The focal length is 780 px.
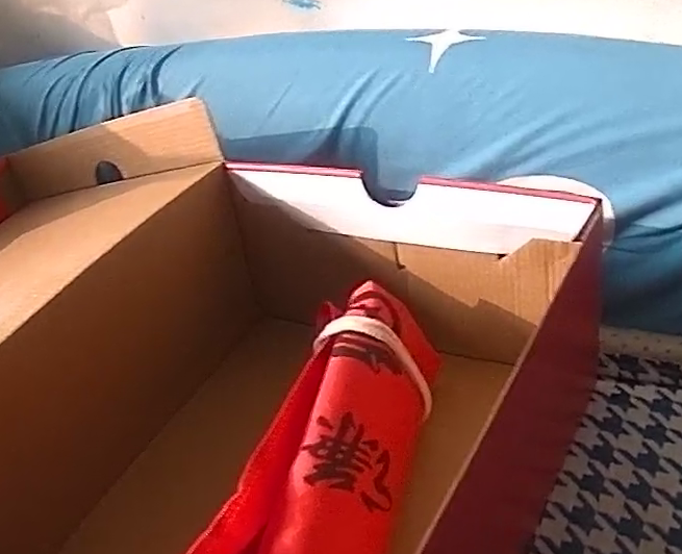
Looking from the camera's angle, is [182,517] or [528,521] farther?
[182,517]

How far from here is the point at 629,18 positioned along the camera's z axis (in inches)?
18.24

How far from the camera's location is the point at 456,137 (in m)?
0.464

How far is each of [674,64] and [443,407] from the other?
0.242 m

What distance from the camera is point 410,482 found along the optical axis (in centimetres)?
38.6

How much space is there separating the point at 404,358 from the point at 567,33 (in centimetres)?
23.1

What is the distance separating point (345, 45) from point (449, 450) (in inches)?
10.76

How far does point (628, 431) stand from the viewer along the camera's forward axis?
0.386 meters

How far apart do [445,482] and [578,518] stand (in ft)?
0.234

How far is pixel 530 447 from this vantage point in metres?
0.305

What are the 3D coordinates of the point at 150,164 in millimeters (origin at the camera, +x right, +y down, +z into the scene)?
(-130, -79, 513)

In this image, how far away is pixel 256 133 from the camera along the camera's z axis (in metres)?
0.524

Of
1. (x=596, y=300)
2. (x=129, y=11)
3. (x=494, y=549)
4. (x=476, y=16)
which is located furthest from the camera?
(x=129, y=11)

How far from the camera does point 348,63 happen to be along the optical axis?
496 millimetres

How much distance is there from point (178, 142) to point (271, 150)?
0.065 m

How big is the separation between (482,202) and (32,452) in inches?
10.33

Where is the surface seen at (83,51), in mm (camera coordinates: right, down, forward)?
(-242, -215, 678)

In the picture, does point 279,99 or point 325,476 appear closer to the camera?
point 325,476

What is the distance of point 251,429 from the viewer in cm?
44.0

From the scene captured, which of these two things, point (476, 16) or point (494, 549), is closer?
point (494, 549)

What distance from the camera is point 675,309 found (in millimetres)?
425

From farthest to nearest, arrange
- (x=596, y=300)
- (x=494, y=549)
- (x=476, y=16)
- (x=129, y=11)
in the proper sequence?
(x=129, y=11) > (x=476, y=16) > (x=596, y=300) > (x=494, y=549)

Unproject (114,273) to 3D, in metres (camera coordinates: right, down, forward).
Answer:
(-0.123, -0.005, 0.409)
